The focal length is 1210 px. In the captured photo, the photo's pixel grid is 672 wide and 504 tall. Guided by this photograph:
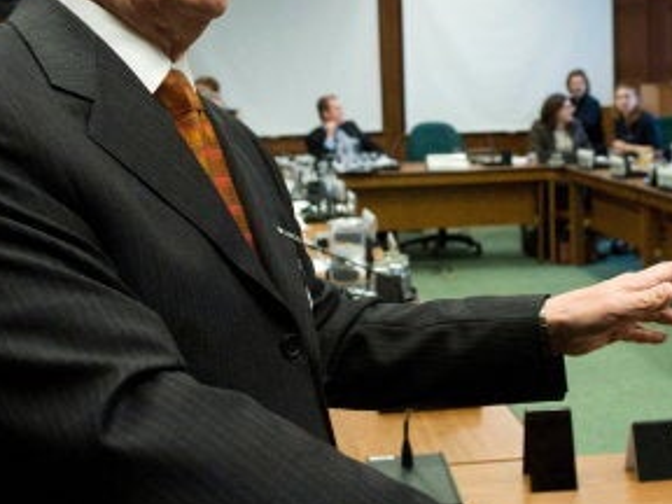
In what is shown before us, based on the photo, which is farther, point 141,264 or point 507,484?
point 507,484

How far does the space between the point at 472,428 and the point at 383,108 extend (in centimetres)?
977

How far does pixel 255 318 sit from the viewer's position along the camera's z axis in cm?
101

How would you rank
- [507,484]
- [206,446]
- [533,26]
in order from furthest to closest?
1. [533,26]
2. [507,484]
3. [206,446]

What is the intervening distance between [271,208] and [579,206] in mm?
7272

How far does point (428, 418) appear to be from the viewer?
232cm

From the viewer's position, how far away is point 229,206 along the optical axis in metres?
1.10

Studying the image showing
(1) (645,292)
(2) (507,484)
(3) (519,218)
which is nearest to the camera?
(1) (645,292)

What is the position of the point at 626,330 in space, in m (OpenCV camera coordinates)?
(0.32, 0.09, 1.30)

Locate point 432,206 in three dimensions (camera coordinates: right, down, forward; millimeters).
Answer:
(676, -317, 8428)

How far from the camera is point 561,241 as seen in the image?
8587mm

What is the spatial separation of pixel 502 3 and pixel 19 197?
1131 centimetres

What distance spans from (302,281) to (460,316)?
0.79 feet

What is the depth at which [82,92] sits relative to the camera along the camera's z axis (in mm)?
990

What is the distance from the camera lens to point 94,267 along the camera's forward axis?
877 millimetres

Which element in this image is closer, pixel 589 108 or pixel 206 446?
pixel 206 446

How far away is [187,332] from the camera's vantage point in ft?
3.17

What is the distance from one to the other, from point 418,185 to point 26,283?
756cm

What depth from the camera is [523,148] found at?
11.9m

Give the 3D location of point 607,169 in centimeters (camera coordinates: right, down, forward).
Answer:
(183, -56, 801)

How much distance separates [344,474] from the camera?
31.6 inches

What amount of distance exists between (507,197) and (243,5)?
421 centimetres
